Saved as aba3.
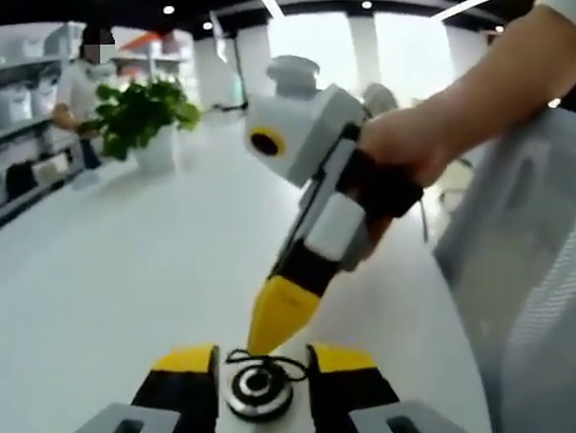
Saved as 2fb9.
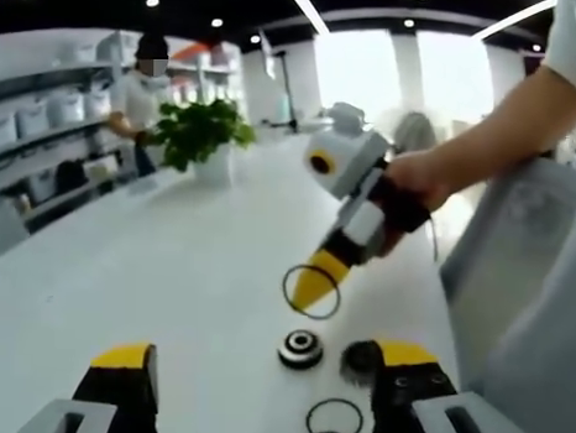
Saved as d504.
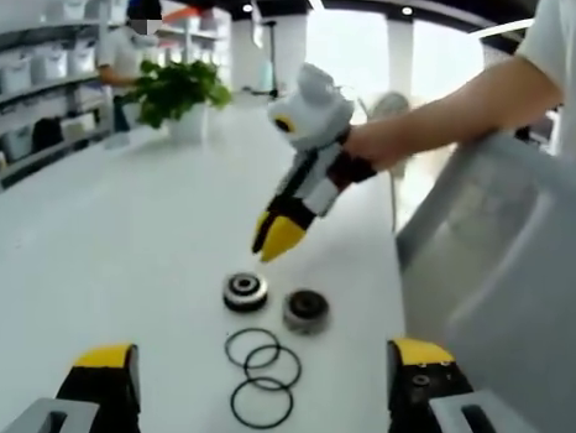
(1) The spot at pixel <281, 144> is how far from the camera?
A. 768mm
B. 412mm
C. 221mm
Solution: A
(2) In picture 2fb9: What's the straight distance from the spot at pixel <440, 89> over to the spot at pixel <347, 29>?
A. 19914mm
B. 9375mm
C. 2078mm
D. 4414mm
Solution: C
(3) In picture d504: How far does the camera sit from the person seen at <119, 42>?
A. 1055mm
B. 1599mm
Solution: A
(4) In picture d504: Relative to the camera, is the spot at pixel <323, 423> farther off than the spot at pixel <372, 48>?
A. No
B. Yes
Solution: A
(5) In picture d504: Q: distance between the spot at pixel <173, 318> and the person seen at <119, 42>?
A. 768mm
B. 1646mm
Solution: B
